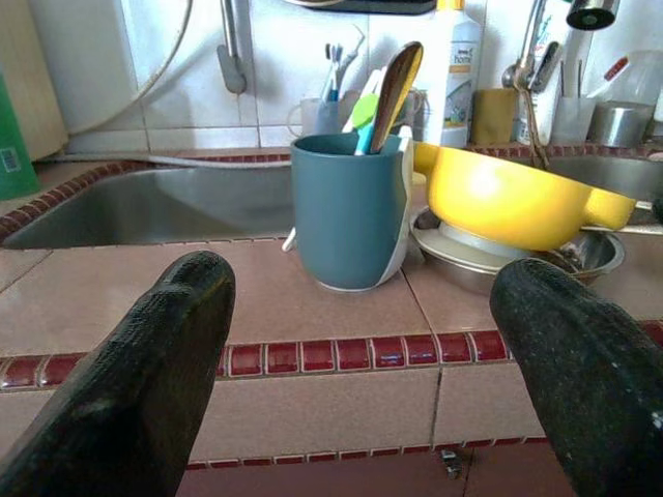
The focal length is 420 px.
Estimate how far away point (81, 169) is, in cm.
61.8
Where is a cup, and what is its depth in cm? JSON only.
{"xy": [344, 211], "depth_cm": 25.6}
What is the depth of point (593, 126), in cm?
74.8
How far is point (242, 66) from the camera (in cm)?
69.1
